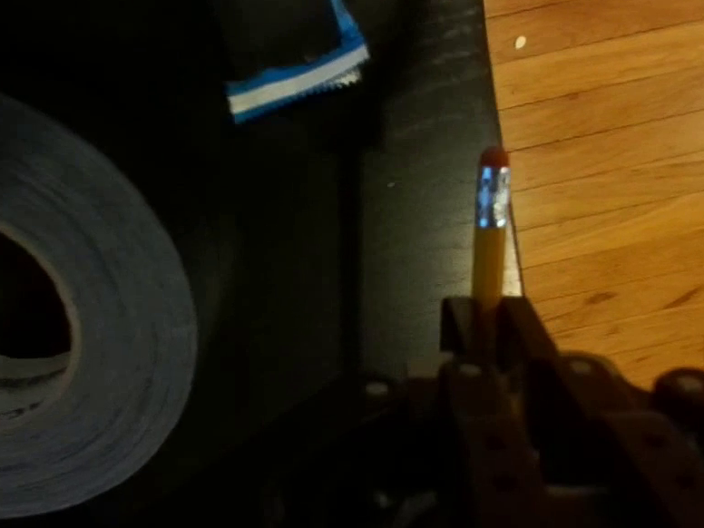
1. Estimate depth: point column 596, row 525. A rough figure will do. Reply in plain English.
The range from the camera to point column 596, row 525 is 89 mm.
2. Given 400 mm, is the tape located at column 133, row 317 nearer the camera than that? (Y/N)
Y
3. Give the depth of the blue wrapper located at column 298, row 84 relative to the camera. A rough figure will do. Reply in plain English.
Along the camera's viewing axis, the blue wrapper located at column 298, row 84 is 222 mm out.
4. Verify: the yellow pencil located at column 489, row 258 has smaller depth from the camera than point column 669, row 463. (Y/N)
N
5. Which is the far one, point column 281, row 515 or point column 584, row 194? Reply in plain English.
When point column 281, row 515 and point column 584, row 194 are compared by camera distance, the farther is point column 584, row 194.
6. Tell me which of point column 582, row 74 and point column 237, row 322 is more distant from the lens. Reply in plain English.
Of the pair point column 582, row 74 and point column 237, row 322, the one farther out is point column 582, row 74.
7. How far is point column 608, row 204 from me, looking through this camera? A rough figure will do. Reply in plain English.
Looking through the camera, point column 608, row 204 is about 1030 mm away.
